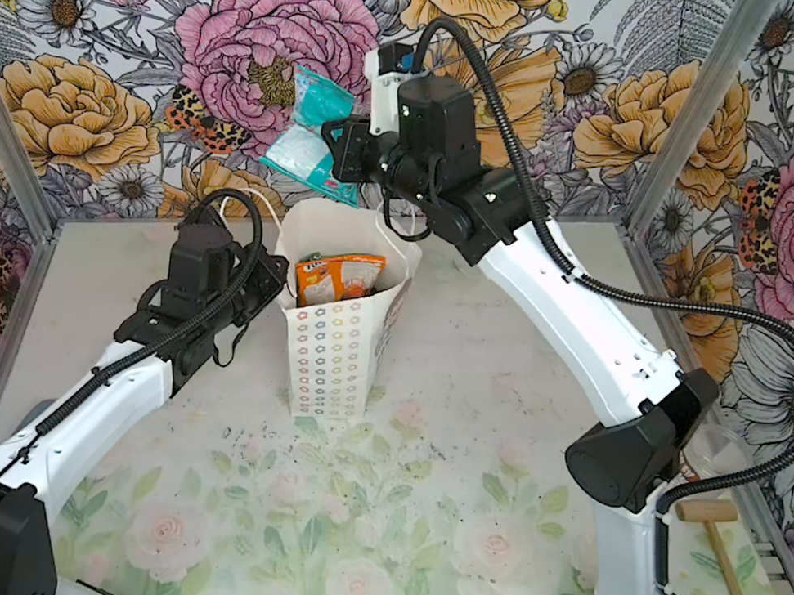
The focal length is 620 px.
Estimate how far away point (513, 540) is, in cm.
85.2
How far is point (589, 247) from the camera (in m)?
1.223
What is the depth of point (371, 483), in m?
0.904
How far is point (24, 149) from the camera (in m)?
1.136
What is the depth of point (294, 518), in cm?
86.7
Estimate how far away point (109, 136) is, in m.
1.127
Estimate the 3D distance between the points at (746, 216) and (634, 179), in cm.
25.9
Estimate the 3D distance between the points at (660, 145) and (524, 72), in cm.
33.1
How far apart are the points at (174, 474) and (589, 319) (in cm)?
63.9
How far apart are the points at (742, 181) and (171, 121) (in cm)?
94.5
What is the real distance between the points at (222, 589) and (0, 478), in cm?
46.4
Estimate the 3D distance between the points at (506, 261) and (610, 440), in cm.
16.8
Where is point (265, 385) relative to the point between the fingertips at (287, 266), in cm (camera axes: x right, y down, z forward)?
-4.3, 18.8, 16.1
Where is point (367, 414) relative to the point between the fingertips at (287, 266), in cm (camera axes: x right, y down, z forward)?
11.9, 22.8, 12.7
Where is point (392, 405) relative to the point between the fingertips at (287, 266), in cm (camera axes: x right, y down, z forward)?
16.0, 21.6, 13.9
